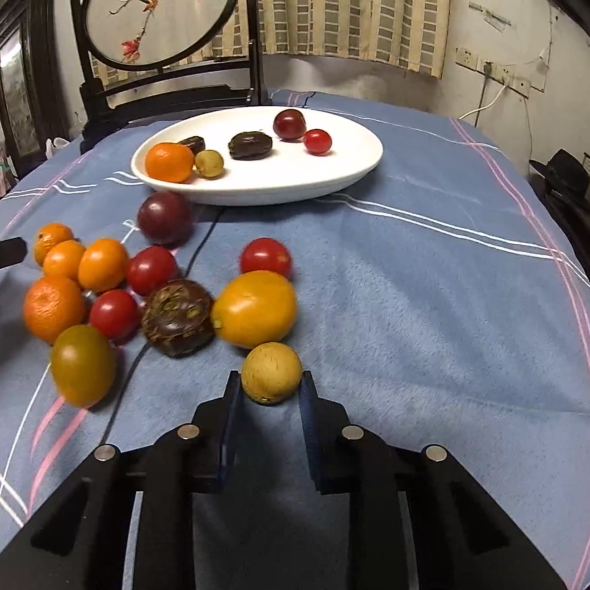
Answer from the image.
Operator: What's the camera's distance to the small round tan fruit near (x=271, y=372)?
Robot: about 10.6 cm
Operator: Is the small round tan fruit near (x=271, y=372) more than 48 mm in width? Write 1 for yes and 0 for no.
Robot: 0
